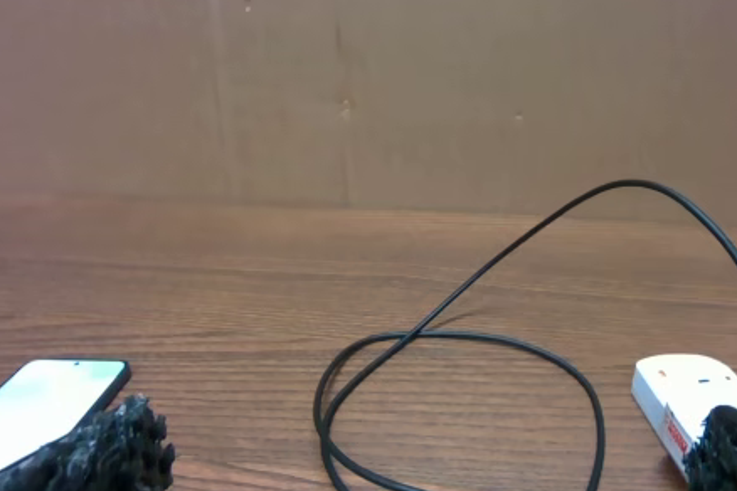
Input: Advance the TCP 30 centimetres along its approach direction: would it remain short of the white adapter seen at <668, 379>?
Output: no
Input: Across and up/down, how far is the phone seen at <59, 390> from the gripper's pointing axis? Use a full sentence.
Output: Aligning the claw with the phone seen at <59, 390> in gripper coordinates takes 24.7 centimetres to the left and 17.0 centimetres down.
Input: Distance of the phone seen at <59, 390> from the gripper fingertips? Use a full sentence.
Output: Measured at the fingertips, my distance to the phone seen at <59, 390> is 36.3 centimetres.
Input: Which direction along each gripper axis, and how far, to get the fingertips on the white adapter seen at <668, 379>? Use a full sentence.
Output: Measured from the fingertips in the gripper's frame, the white adapter seen at <668, 379> lies 14.1 centimetres to the right, 15.0 centimetres down and 19.6 centimetres forward.
